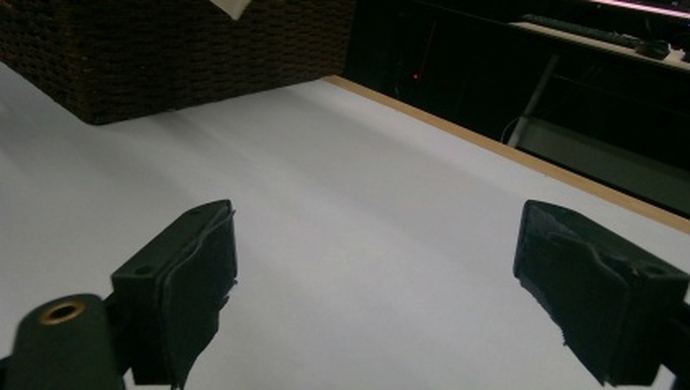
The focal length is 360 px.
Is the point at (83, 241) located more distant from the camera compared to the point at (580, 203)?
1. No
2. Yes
1
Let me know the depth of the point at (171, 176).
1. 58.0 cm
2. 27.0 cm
2
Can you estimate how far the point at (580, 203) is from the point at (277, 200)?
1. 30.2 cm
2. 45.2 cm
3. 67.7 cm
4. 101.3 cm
1
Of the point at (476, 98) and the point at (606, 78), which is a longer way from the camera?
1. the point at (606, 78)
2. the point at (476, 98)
2
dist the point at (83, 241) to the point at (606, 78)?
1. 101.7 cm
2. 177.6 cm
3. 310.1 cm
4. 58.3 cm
2
